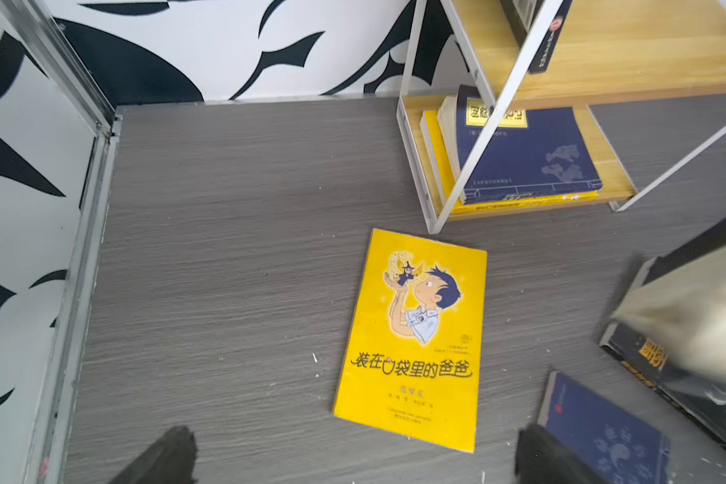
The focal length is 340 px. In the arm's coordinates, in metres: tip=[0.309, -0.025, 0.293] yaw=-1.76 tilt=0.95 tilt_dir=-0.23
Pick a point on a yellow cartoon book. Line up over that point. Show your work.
Yellow cartoon book: at (409, 371)
Going straight down, the gripper lands at: (336, 446)
Gap right in the image ~ 0.078 m
Gap up in the image ~ 0.066 m
Image right, in the arm's axes = (cos(yaw), sin(yaw)) = (cos(-1.76), sin(-1.76)) = (-0.188, -0.982)
Image up, in the arm's axes = (-sin(yaw), cos(yaw)) = (0.982, -0.188)
Move = gap right * image right + gap up * image up = 0.078 * (-0.188, -0.982) + 0.066 * (0.982, -0.188) = (0.050, -0.089) m
Target = tip + move = (0.309, -0.025) + (0.050, -0.089) = (0.359, -0.114) m
Distance to move = sqrt(0.050**2 + (-0.089)**2) = 0.102 m
Lined up before the move (within 0.02 m)? 0.102 >= 0.02, so no
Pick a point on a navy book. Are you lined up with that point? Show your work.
Navy book: at (613, 442)
Going straight down, the gripper lands at: (336, 446)
Gap right in the image ~ 0.291 m
Gap up in the image ~ 0.000 m
Image right, in the arm's axes = (cos(yaw), sin(yaw)) = (cos(-1.76), sin(-1.76)) = (-0.188, -0.982)
Image up, in the arm's axes = (-sin(yaw), cos(yaw)) = (0.982, -0.188)
Move = gap right * image right + gap up * image up = 0.291 * (-0.188, -0.982) + 0.000 * (0.982, -0.188) = (-0.055, -0.286) m
Target = tip + move = (0.309, -0.025) + (-0.055, -0.286) = (0.254, -0.311) m
Distance to move = sqrt((-0.055)**2 + (-0.286)**2) = 0.291 m
Lined up (within 0.02 m)? 0.291 >= 0.02, so no
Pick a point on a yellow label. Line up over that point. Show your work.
Yellow label: at (476, 113)
Going straight down, the gripper lands at: (336, 446)
Gap right in the image ~ 0.167 m
Gap up in the image ~ 0.337 m
Image right, in the arm's axes = (cos(yaw), sin(yaw)) = (cos(-1.76), sin(-1.76)) = (-0.188, -0.982)
Image up, in the arm's axes = (-sin(yaw), cos(yaw)) = (0.982, -0.188)
Move = gap right * image right + gap up * image up = 0.167 * (-0.188, -0.982) + 0.337 * (0.982, -0.188) = (0.300, -0.227) m
Target = tip + move = (0.309, -0.025) + (0.300, -0.227) = (0.609, -0.252) m
Distance to move = sqrt(0.300**2 + (-0.227)**2) = 0.376 m
Lined up before the move (within 0.02 m)? 0.376 >= 0.02, so no
